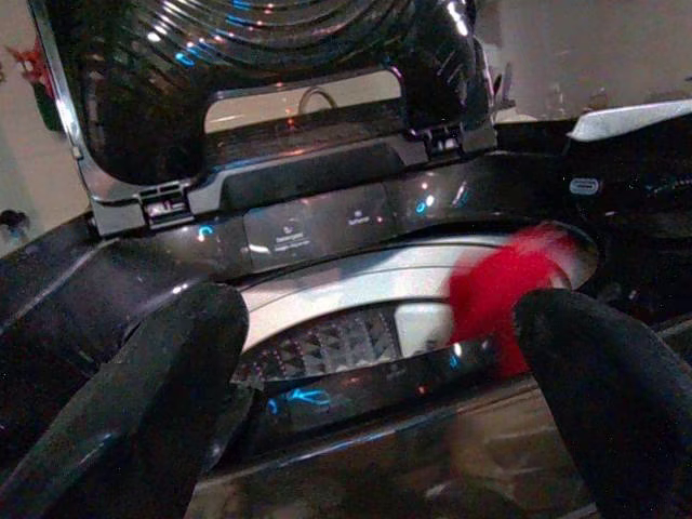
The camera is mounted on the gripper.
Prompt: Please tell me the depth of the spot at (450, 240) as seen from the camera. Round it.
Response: 54cm

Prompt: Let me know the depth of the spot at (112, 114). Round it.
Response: 41cm

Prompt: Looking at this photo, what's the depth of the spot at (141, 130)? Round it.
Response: 42cm

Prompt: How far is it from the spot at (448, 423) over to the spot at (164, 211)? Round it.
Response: 38cm

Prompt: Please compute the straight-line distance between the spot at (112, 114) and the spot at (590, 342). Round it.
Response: 45cm

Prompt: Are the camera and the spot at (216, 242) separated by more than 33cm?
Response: yes

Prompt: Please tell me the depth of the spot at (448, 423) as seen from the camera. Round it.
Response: 14cm

